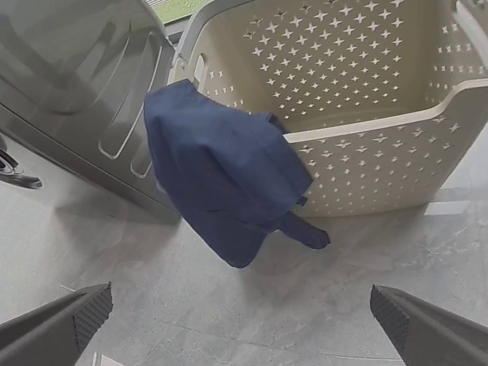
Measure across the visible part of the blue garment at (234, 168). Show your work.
Real size ~ 14.7 cm
Edge pixels: (164, 190), (294, 151)
Apparent size = sqrt((294 - 164)**2 + (190 - 151)**2) = 136 px
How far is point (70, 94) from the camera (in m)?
0.389
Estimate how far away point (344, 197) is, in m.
0.406
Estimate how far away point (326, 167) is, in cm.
31.4
